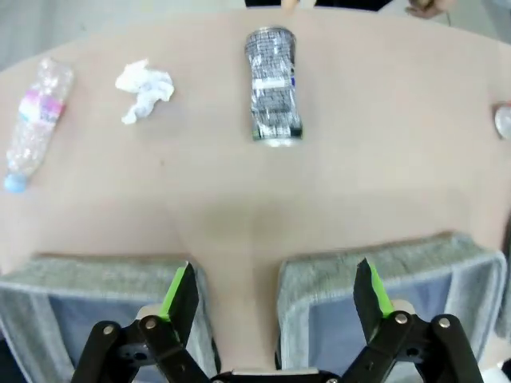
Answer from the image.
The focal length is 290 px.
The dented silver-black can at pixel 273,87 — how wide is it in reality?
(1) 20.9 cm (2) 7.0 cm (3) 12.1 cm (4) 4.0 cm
4
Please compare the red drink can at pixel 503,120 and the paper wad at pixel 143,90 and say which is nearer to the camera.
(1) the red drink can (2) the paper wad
2
